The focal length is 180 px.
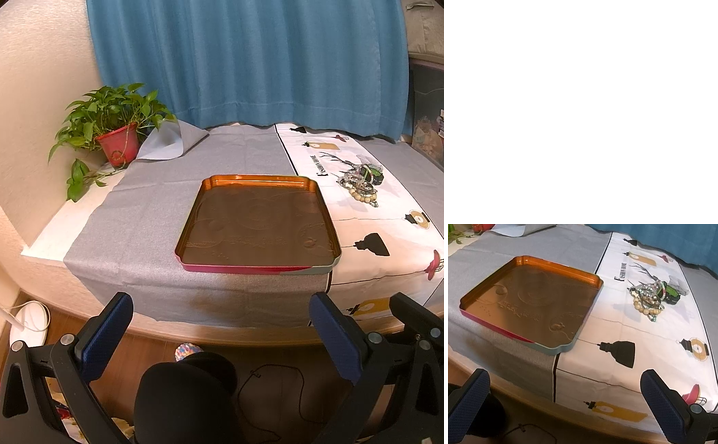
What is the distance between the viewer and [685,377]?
0.28 meters

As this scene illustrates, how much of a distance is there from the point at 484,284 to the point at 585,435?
2.127ft

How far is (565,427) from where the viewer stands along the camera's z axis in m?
0.66

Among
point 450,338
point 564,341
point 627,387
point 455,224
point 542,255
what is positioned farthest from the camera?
point 455,224

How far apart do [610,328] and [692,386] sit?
0.633 ft

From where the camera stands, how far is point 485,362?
1.230ft

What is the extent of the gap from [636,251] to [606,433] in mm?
728

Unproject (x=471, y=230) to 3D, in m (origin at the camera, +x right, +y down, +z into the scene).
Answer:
(-0.536, -0.499, 0.638)

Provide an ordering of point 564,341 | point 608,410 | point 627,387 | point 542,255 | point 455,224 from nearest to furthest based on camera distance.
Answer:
point 627,387, point 564,341, point 608,410, point 542,255, point 455,224

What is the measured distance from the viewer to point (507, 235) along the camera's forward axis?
58.1cm

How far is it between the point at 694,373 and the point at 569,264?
1.369 feet

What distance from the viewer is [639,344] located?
317 mm

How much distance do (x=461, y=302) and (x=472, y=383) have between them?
298 mm

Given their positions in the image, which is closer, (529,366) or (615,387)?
(615,387)

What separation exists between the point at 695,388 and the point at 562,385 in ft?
0.80

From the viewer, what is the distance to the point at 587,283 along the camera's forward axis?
16.64 inches

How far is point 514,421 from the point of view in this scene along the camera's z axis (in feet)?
2.06

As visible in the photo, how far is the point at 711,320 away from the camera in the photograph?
0.41m

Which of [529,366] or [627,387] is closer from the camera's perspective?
[627,387]

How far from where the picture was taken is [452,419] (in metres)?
0.06

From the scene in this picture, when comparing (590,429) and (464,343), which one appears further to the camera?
(590,429)

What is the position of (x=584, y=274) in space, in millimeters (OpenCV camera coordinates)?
(4, -149, 430)

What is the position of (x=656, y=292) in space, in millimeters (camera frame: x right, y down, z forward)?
(191, -102, 424)
